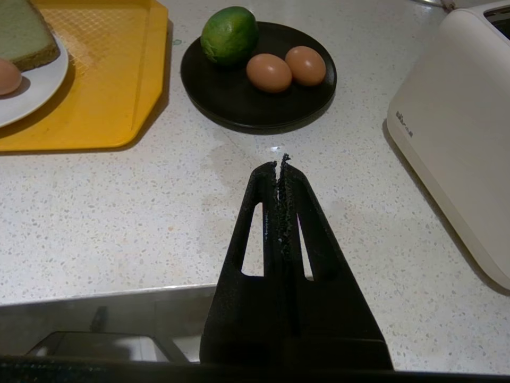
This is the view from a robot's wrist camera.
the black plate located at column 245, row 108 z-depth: 16.7 in
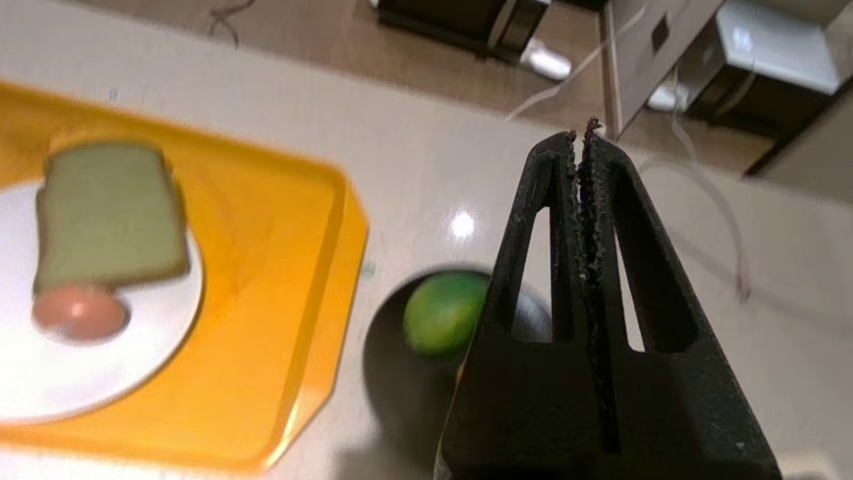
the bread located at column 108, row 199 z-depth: 20.5 in
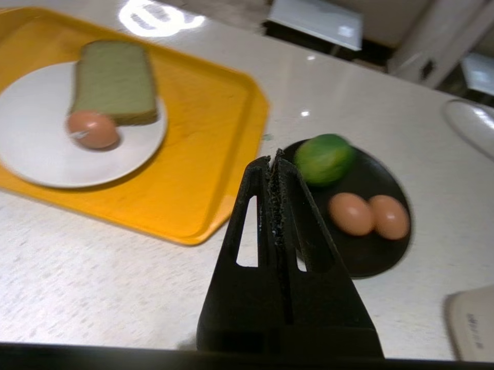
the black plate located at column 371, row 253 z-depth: 16.0 in
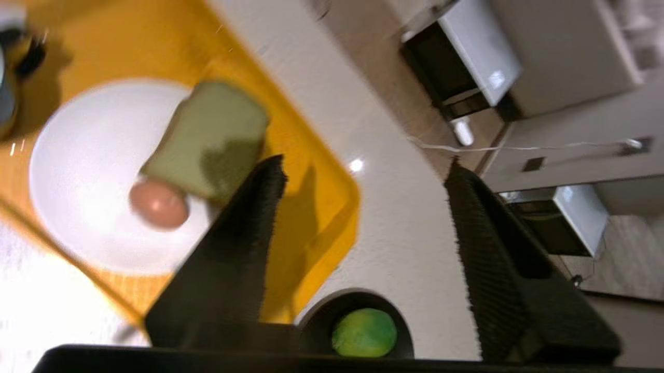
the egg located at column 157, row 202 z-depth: 12.6 in
